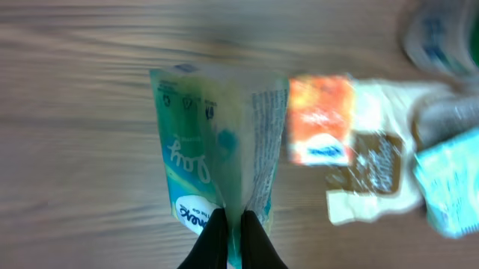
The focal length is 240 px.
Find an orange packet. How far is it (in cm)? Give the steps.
Position in the image: (322, 94)
Endpoints: (288, 120), (352, 120)
Span in the image = 352 - 288 = 64 px
Actual span ≈ 5.9 cm
Distance from the camera = focal length × actual span / span in the image = 240 × 5.9 / 64 = 22.1 cm
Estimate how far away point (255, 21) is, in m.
0.196
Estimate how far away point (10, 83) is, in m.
0.204
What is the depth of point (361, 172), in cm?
23.6
